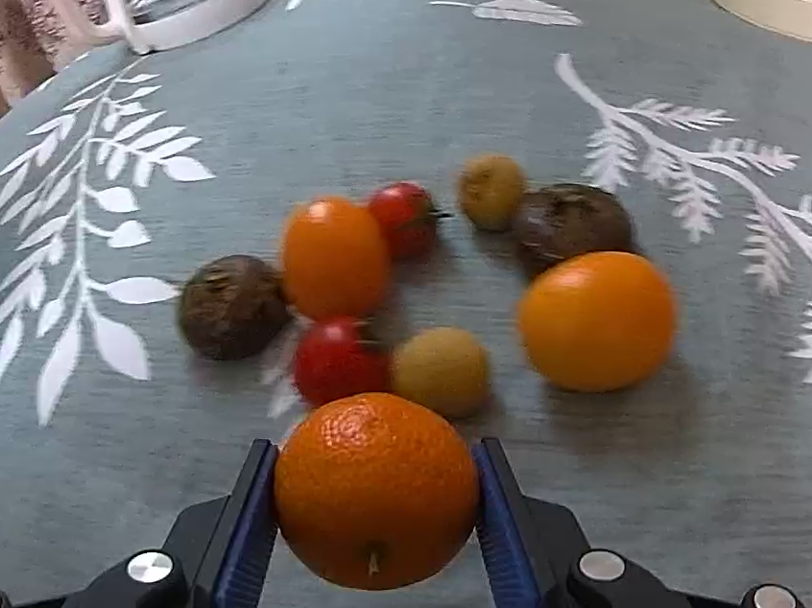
the larger orange at (372, 478) width, estimated: 36 millimeters
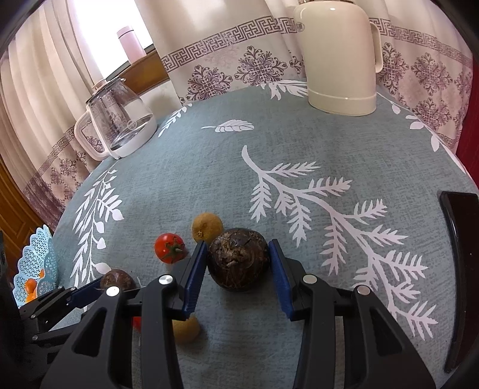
the dark brown fruit at (238, 255) width, estimated: 37 millimeters
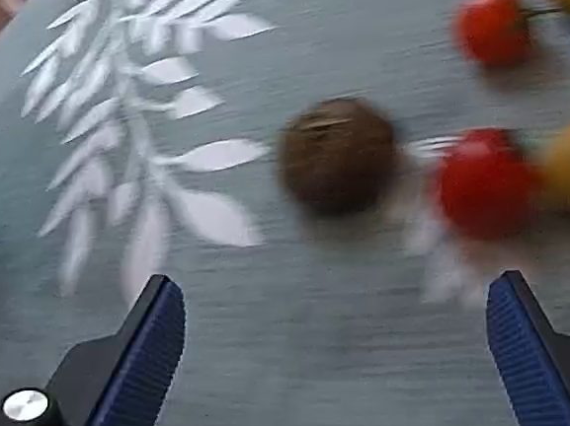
the red tomato at (486, 186) width, estimated: 25 millimeters
